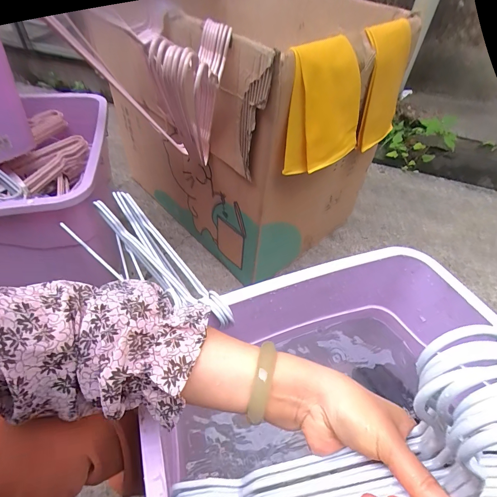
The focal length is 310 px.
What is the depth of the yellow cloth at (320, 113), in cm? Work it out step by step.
Opposite edges: (328, 37), (318, 170)
Physical size ~ 27.1 cm
Size in the image = sqrt((328 - 318)**2 + (170 - 37)**2) = 133 px
Distance from the camera = focal length * physical size / size in the image = 310 * 27.1 / 133 = 63.2 cm
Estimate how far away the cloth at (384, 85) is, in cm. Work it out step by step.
Opposite edges: (387, 22), (378, 143)
Physical size ~ 29.8 cm
Size in the image = sqrt((387 - 378)**2 + (143 - 22)**2) = 121 px
Distance from the camera = focal length * physical size / size in the image = 310 * 29.8 / 121 = 76.3 cm
